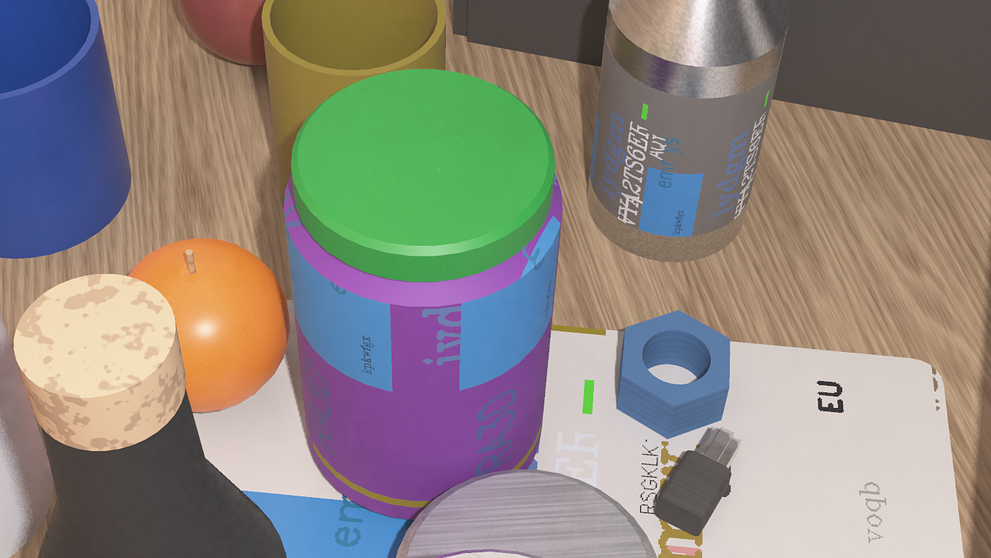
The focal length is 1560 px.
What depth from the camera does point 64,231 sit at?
1.994ft

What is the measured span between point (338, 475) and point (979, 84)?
31.9 cm

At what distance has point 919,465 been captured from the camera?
561 millimetres

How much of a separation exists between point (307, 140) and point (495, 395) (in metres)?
0.10

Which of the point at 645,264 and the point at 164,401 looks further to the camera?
the point at 645,264

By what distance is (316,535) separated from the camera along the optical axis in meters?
0.53

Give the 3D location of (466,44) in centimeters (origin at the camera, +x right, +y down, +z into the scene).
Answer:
(-1.3, -10.5, 70.3)

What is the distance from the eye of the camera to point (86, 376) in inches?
11.35

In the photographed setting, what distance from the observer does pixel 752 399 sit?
57.8cm

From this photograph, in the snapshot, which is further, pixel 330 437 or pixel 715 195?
pixel 715 195

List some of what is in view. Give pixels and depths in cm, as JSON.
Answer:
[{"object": "plug", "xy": [699, 482], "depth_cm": 53.8}, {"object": "nut", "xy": [682, 350], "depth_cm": 58.0}]

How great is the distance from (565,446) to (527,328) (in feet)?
0.32

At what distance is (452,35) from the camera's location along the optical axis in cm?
70.6

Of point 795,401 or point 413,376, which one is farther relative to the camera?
point 795,401

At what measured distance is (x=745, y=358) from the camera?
590 mm

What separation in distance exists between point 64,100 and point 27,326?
289mm

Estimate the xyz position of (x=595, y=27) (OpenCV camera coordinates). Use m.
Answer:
(0.044, -0.109, 0.680)

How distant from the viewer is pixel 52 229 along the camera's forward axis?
60.5 centimetres
